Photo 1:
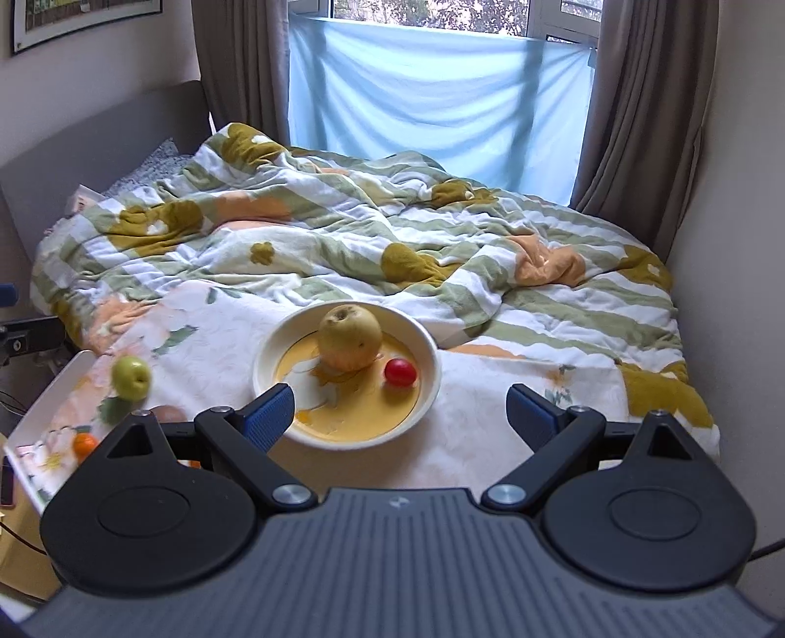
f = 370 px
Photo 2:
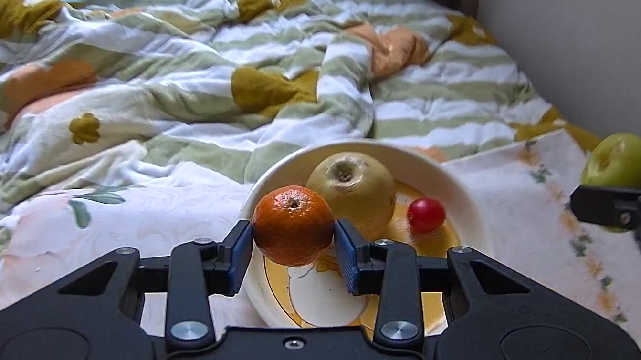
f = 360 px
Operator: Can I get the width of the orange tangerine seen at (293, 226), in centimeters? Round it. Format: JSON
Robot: {"value_cm": 3}
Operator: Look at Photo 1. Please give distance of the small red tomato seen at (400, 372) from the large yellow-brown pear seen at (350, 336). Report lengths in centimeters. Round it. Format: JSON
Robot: {"value_cm": 6}
